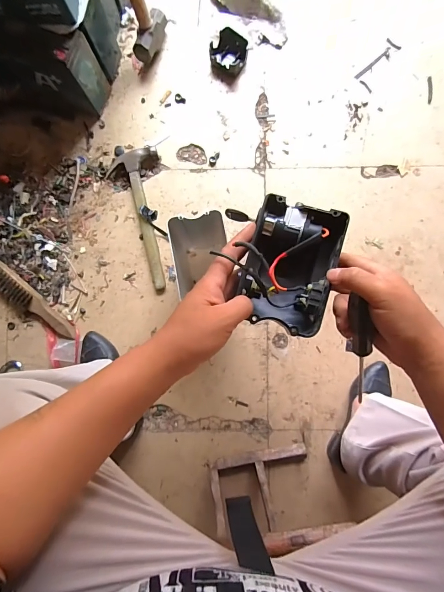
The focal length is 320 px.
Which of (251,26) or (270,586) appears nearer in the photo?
(270,586)

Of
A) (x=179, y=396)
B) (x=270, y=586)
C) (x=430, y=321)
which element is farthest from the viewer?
(x=179, y=396)

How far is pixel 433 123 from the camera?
2.496ft

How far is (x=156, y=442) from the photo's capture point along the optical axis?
0.731 m

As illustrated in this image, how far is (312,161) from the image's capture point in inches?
29.82

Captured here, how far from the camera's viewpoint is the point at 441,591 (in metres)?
0.304

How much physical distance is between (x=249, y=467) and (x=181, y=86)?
89.1 cm

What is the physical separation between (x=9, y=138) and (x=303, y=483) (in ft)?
3.431

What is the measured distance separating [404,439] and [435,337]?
12.66 inches

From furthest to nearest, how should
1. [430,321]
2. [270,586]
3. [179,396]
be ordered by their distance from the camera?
[179,396]
[430,321]
[270,586]

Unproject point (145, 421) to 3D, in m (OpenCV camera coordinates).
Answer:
(-0.173, 0.284, 0.733)

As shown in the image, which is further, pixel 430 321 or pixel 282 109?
pixel 282 109

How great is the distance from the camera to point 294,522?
709 mm

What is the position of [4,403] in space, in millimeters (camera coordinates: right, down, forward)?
(-217, 107, 324)

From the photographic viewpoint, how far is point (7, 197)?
747mm

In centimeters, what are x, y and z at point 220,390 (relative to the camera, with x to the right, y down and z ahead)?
(-0.4, 21.4, 73.3)

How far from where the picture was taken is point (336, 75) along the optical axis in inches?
30.19

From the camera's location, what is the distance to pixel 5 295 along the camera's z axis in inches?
28.72

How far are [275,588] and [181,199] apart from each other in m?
0.694

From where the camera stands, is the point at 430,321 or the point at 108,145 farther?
the point at 108,145

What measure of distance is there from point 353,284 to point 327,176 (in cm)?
55.2

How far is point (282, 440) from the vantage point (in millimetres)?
729

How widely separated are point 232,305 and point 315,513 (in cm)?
64.8
